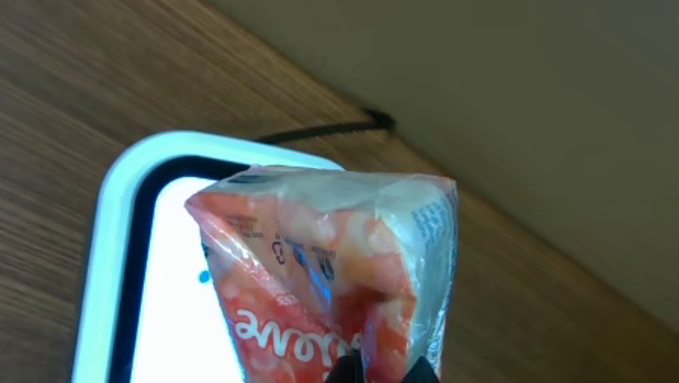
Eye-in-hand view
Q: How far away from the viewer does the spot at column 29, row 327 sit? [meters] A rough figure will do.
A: I'd say 0.19 m.
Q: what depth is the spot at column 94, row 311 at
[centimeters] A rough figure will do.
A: Its depth is about 14 cm.
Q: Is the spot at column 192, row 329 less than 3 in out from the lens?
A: no
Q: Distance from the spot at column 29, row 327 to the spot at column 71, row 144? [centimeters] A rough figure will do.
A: Roughly 8 cm in a straight line.
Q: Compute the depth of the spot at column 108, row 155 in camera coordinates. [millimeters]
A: The spot at column 108, row 155 sits about 226 mm away.
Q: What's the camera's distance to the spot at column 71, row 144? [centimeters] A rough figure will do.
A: Approximately 22 cm.
